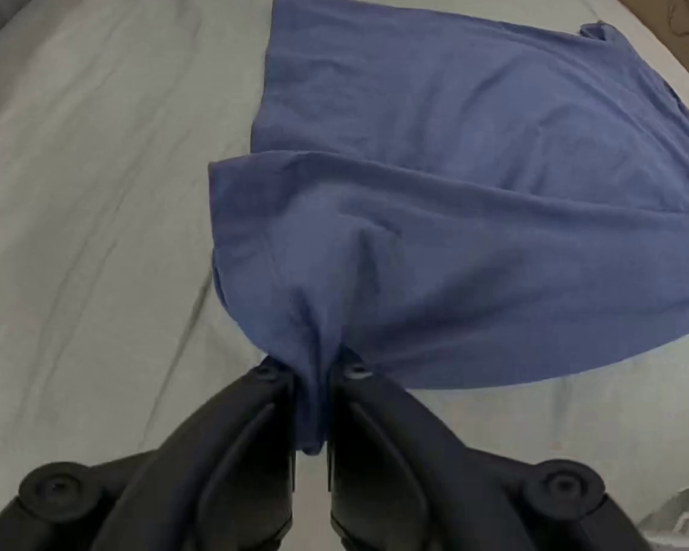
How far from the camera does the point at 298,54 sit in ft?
0.818

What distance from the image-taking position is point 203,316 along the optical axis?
17.4cm

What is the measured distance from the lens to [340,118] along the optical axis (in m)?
0.225

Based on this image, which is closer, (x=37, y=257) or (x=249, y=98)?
(x=37, y=257)

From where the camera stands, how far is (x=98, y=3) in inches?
10.83

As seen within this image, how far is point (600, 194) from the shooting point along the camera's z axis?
22.3cm

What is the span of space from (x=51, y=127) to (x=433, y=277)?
0.319 m

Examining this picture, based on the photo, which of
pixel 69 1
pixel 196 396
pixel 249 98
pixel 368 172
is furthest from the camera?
pixel 69 1

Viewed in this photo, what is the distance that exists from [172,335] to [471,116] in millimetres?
256

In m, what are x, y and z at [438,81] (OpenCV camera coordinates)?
(0.083, -0.157, 0.250)

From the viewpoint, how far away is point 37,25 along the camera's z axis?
257 mm

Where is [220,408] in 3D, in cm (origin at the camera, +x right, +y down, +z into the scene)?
(-2.9, 3.4, 7.7)

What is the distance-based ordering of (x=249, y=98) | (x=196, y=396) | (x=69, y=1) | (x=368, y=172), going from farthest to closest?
1. (x=69, y=1)
2. (x=249, y=98)
3. (x=368, y=172)
4. (x=196, y=396)

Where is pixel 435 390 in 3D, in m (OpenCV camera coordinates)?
(0.044, 0.057, 0.161)

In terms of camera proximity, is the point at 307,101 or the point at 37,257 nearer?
the point at 37,257

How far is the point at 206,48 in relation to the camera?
246 mm

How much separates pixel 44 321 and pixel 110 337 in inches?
2.04

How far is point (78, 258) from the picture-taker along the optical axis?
173 mm

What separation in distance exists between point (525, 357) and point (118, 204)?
0.852 ft

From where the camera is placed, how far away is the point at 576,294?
17.9 centimetres

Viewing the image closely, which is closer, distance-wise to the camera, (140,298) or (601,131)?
(140,298)

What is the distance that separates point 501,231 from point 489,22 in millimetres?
301

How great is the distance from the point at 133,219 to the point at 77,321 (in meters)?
0.074
